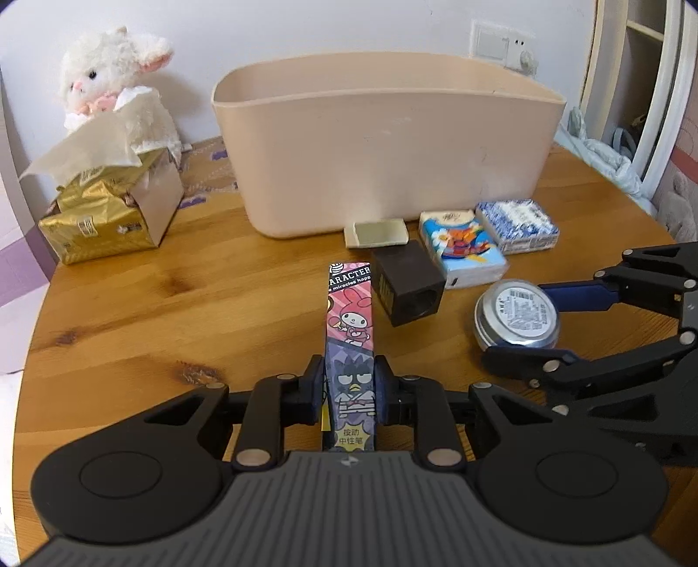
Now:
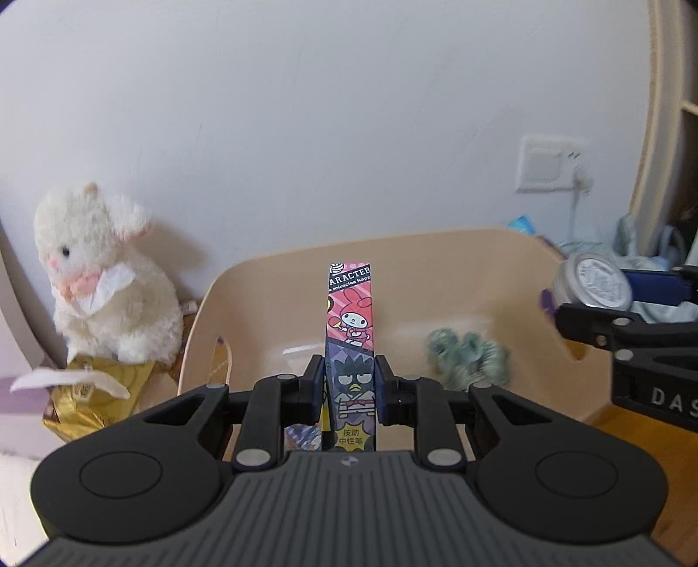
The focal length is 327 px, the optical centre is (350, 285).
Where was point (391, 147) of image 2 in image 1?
[364, 15]
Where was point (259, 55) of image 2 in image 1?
out of view
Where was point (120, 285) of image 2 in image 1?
[140, 92]
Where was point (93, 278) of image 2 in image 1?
[113, 96]
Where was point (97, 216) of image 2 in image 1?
[126, 47]
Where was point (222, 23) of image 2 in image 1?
out of view
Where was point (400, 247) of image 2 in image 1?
[375, 58]
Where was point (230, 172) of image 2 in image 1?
[234, 29]
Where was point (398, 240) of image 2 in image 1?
[374, 53]
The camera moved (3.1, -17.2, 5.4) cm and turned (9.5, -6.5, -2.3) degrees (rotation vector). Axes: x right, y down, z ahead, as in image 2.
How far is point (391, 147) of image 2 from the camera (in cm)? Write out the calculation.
In image 1: (364, 15)
Lens distortion: too large to triangulate
Depth ≈ 36.8 cm
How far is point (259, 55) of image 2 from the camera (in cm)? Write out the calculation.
In image 1: out of view, so can't triangulate
Depth ≈ 27.0 cm
